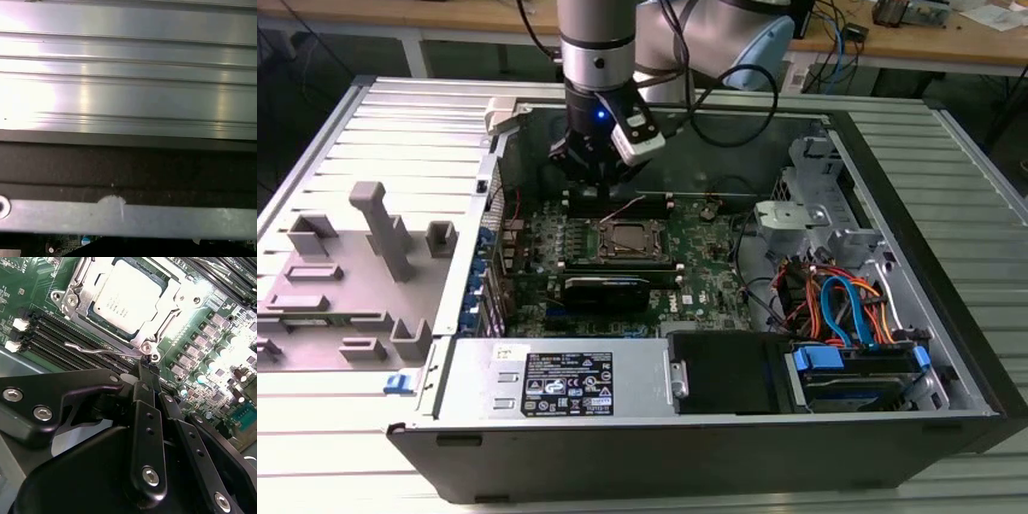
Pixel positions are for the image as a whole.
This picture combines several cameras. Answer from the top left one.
From the viewpoint of this shot, is point (x=139, y=112) under 0.3 metres away? Reply YES or NO.
YES
How far away from the viewer does point (x=240, y=97) sit, in meters? Just the number.
0.201
depth of point (x=196, y=116)
Use meters. Just the number.
0.205
Where along the depth axis is point (x=108, y=36), counting from the camera, in meters? Just the number.
0.204
Find the distance between point (x=148, y=14) and the camera. Use meters. Just the number.
0.201
What's the depth to point (x=69, y=21), in meters? Just the number.
0.204
is point (x=198, y=34) closer than 0.092 metres to the camera
Reply YES or NO.
NO
Now find how far point (x=240, y=97) is from point (x=108, y=36). Use meters. Just the number.
0.141
